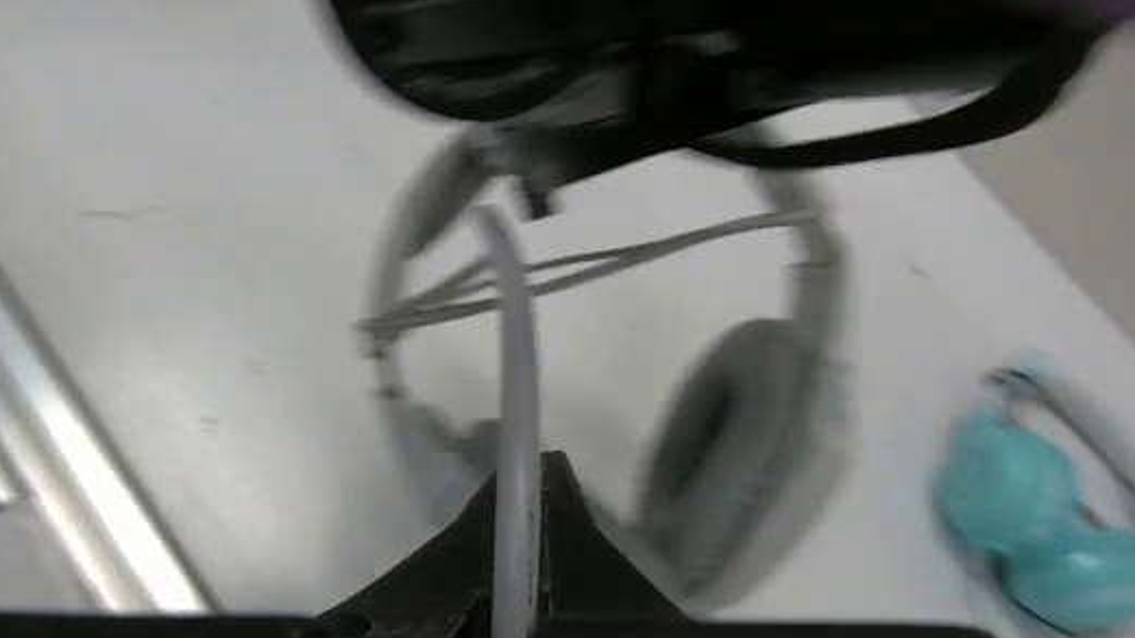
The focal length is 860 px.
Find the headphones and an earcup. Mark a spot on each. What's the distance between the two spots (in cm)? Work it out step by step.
Headphones: pixel (1083, 573), depth ≈ 51.2 cm
Earcup: pixel (1007, 484), depth ≈ 52.5 cm
Gap in the image plane ≈ 6.6 cm
Depth gap = 52.5 - 51.2 = 1.3 cm
Straight-line distance = √(gap in the image plane² + depth gap²) = √(6.6² + 1.3²) = 6.7 cm
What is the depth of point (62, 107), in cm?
50.6
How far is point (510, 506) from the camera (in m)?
0.11
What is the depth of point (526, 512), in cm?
11.0
